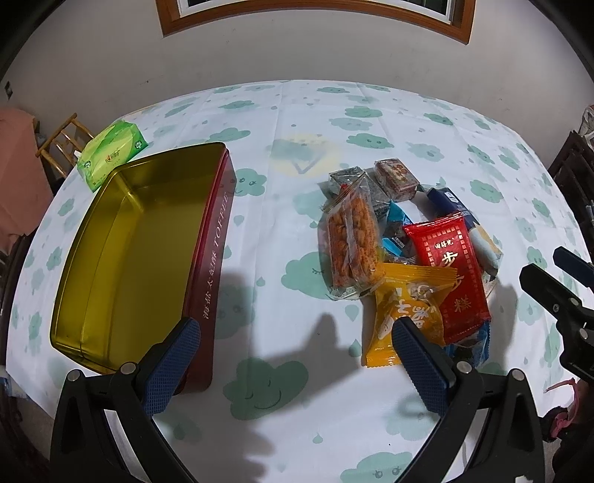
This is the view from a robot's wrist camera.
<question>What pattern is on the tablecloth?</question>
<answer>Green smiling clouds and drops</answer>
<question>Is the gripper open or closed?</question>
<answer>Open</answer>
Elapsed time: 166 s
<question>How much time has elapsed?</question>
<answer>166 s</answer>
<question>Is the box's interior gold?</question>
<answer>Yes</answer>
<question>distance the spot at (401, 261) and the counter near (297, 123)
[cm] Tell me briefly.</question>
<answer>Roughly 26.4 centimeters in a straight line.</answer>
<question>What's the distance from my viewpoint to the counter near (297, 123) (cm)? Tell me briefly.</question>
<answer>It's 31.1 centimeters away.</answer>
